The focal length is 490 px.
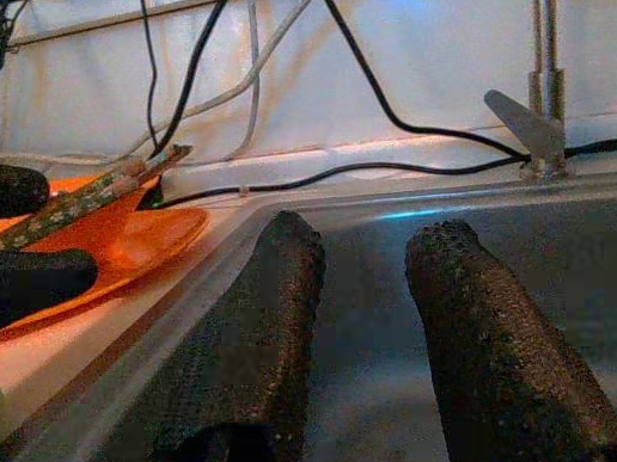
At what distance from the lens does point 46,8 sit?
1.633ft

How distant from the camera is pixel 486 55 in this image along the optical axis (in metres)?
0.415

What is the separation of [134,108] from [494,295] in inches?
20.70

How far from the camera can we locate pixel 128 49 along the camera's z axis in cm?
50.3

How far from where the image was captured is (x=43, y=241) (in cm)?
32.8

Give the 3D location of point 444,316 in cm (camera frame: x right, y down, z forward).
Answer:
(2.3, 1.5, 8.1)

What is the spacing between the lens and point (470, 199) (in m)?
0.389

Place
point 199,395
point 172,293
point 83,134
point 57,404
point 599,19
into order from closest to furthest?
point 199,395, point 57,404, point 172,293, point 599,19, point 83,134

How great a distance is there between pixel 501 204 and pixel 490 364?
33.8 cm

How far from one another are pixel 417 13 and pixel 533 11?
4.05 inches

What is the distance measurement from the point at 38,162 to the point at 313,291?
607mm

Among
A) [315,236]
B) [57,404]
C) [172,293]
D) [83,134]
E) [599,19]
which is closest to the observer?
[315,236]

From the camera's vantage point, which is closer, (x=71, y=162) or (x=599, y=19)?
(x=599, y=19)

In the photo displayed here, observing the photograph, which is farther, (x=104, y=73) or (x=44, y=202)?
(x=104, y=73)

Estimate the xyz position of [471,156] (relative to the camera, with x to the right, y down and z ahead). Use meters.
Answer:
(0.155, -0.071, 0.441)

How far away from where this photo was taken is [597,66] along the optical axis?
1.317ft

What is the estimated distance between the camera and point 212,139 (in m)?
0.524

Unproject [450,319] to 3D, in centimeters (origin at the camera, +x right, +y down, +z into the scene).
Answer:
(2.3, 1.4, 7.8)

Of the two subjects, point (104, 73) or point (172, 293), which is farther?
point (104, 73)

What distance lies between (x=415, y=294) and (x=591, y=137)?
0.411 m

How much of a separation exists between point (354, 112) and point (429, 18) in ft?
0.370

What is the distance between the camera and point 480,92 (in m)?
0.430

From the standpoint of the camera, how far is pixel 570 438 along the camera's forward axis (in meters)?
0.055
